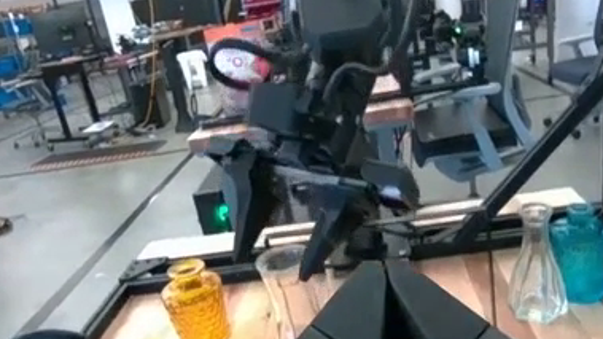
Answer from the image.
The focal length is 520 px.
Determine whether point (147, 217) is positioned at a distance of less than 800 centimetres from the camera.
Yes.
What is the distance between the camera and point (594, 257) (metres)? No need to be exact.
0.55 metres.
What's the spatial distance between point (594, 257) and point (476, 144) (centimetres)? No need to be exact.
164 centimetres.
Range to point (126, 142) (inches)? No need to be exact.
232 inches.
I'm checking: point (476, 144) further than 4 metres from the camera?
No.
